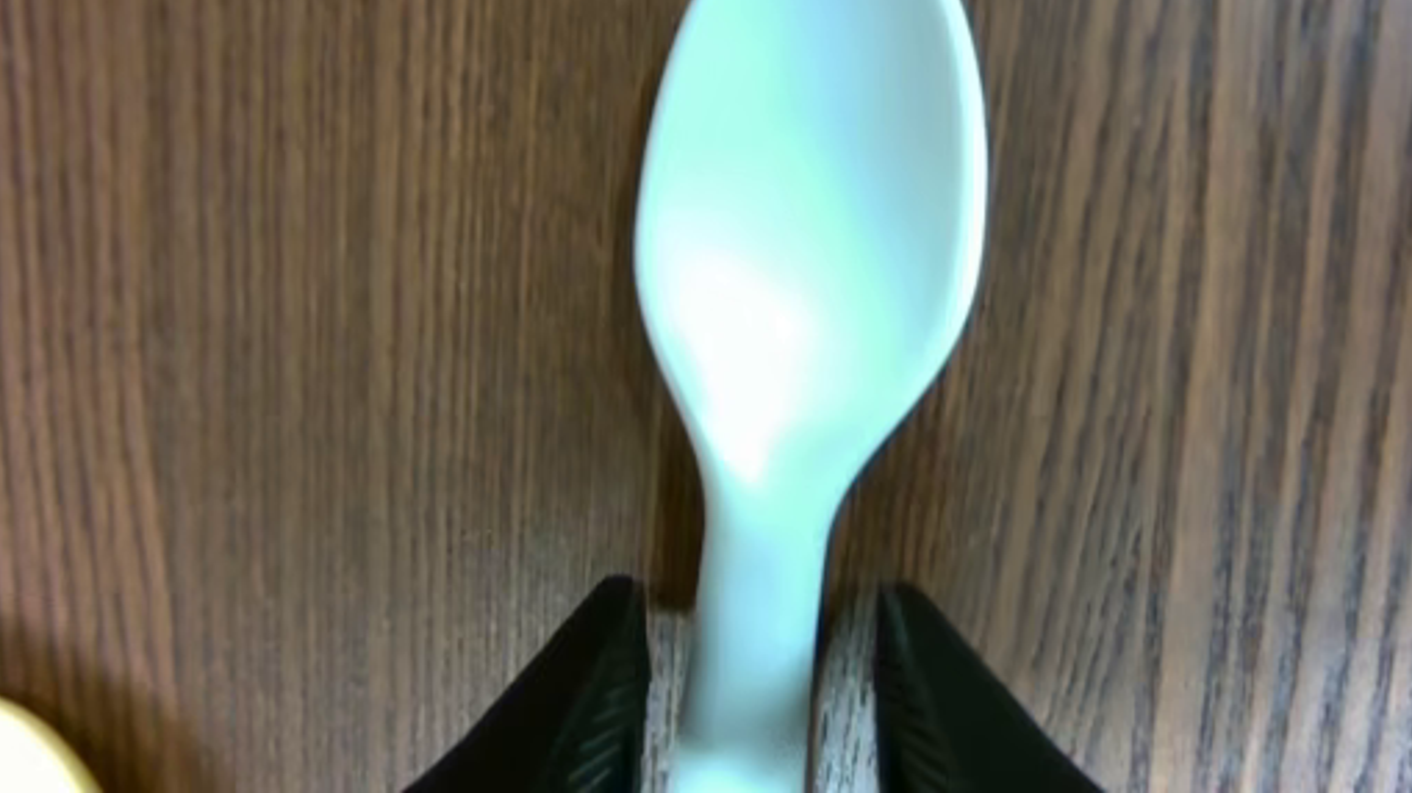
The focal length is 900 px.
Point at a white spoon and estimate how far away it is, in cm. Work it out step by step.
Pixel: (808, 242)
Endpoints: (651, 333), (950, 346)
Apparent span = sqrt((950 - 651)^2 + (346 - 333)^2) = 299 px
Real span: about 3.0 cm
Depth = focal length * real span / apparent span = 900 * 3.0 / 299 = 9.0 cm
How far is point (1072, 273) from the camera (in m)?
0.09
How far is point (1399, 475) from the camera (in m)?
0.09
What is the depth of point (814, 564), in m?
0.09
